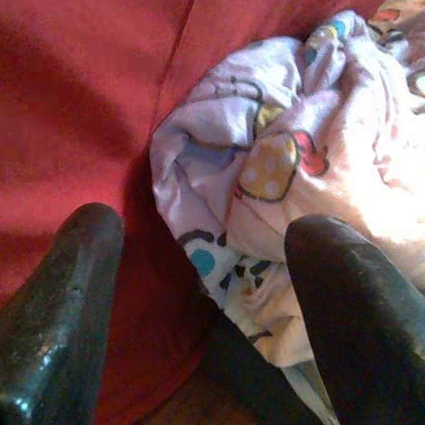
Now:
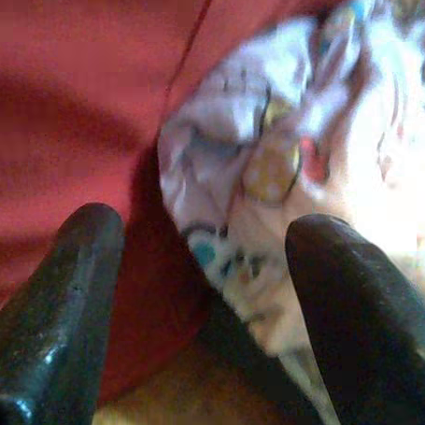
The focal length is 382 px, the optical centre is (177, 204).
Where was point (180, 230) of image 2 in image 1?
[177, 239]
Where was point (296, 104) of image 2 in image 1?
[288, 107]
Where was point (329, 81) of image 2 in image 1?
[318, 86]
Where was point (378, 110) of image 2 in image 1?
[371, 108]
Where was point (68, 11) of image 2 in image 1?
out of view
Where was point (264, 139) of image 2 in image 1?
[259, 140]
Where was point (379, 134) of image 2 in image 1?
[374, 132]
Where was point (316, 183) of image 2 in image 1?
[315, 175]
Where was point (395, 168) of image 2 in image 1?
[393, 166]
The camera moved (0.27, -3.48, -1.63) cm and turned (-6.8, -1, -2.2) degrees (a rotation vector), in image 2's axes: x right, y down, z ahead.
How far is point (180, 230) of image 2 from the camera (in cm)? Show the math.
Same point in image 1: (177, 239)
Lens distortion: small
Without the rotation = (177, 239) rotated by (6.8, 1, 2.2) degrees = (183, 194)
Parallax in y = 194 − 230 = -36 px
Pixels from centre = 194 − 204 = -10 px
Depth = (focal length × move down − pixels from centre × move ahead) / parallax = (382 × (-3.48) − (-10) × (-1.63)) / (-36) = (-1329.36 − 16.3) / (-36) = -1345.66 / (-36) = 37.4 cm
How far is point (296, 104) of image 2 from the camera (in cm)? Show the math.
Same point in image 1: (288, 107)
Lens distortion: small
Without the rotation = (288, 107) rotated by (6.8, 1, 2.2) degrees = (304, 61)
Parallax in y = 61 − 104 = -43 px
Pixels from centre = 61 − 204 = -143 px
Depth = (focal length × move down − pixels from centre × move ahead) / parallax = (382 × (-3.48) − (-143) × (-1.63)) / (-43) = (-1329.36 − 233.09) / (-43) = -1562.45 / (-43) = 36.3 cm
